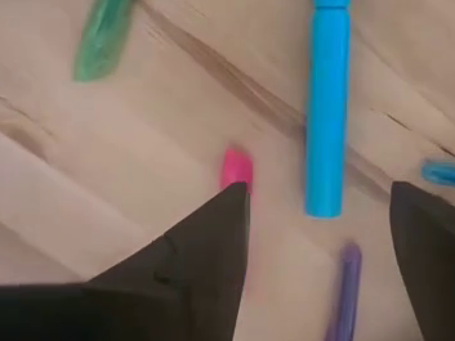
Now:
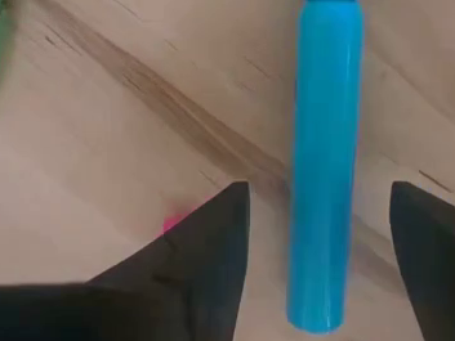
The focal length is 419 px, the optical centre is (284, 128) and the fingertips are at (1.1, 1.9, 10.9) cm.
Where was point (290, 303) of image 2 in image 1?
[306, 203]
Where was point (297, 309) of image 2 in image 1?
[310, 206]
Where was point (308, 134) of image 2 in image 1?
[319, 90]
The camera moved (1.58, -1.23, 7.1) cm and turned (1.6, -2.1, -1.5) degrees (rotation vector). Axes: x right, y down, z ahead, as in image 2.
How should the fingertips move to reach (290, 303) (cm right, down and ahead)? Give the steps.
Same point in image 1: (306, 203)
Lens distortion: small
Without the rotation = (306, 203) rotated by (-1.6, 2.1, 1.5) degrees = (319, 216)
Parallax in y = 216 - 303 = -87 px
Pixels from centre = 216 - 128 = 88 px
Depth = (focal length · move down - pixels from centre · move ahead) / parallax = (419 · (-1.23) - 88 · 7.1) / (-87) = (-515.37 - 624.8) / (-87) = -1140.17 / (-87) = 13.1 cm
Right of the camera = (x - centre x) · depth / focal length = (290 - 284) · 13.1 / 419 = 0.2 cm
Down from the camera = (y - centre y) · depth / focal length = (303 - 128) · 13.1 / 419 = 5.5 cm
From the fingertips = (right, down, depth) - fingertips = (0.2, 5.5, 13.1) - (1.1, 1.9, 10.9) = (-0.9, 3.6, 2.2) cm
Is that point where the fingertips would close? no
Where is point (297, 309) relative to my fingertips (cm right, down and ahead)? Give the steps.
Same point in image 1: (310, 206)
Lens distortion: small
Without the rotation = (310, 206) rotated by (-1.6, 2.1, 1.5) degrees = (323, 219)
Parallax in y = 219 - 309 = -90 px
Pixels from centre = 219 - 128 = 91 px
Depth = (focal length · move down - pixels from centre · move ahead) / parallax = (419 · (-1.23) - 91 · 7.1) / (-90) = (-515.37 - 646.1) / (-90) = -1161.47 / (-90) = 12.9 cm
Right of the camera = (x - centre x) · depth / focal length = (297 - 284) · 12.9 / 419 = 0.4 cm
Down from the camera = (y - centre y) · depth / focal length = (309 - 128) · 12.9 / 419 = 5.6 cm
From the fingertips = (right, down, depth) - fingertips = (0.4, 5.6, 12.9) - (1.1, 1.9, 10.9) = (-0.7, 3.7, 2.0) cm
Is that point where the fingertips would close? no
